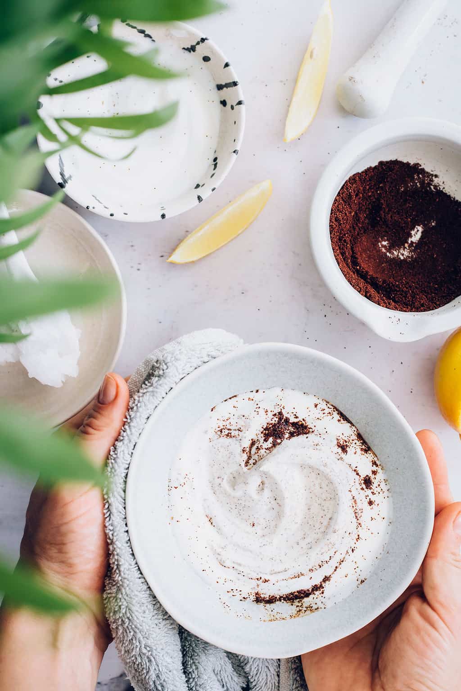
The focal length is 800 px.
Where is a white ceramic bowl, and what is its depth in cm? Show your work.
Location: (167, 548)
Edges: (164, 606), (383, 393)
Span in the image = √((383 - 164)² + (606 - 393)²) = 305 px
Physical span ≈ 15.6 cm
Distance = focal length · physical span / span in the image = 800 · 15.6 / 305 = 40.9 cm
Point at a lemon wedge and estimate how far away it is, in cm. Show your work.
Location: (223, 225)
Edges: (173, 262), (271, 186)
Span in the image = √((271 - 173)² + (262 - 186)²) = 124 px
Physical span ≈ 7.1 cm
Distance = focal length · physical span / span in the image = 800 · 7.1 / 124 = 45.8 cm
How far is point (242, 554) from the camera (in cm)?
43.2
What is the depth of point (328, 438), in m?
0.42
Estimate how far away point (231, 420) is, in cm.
42.4
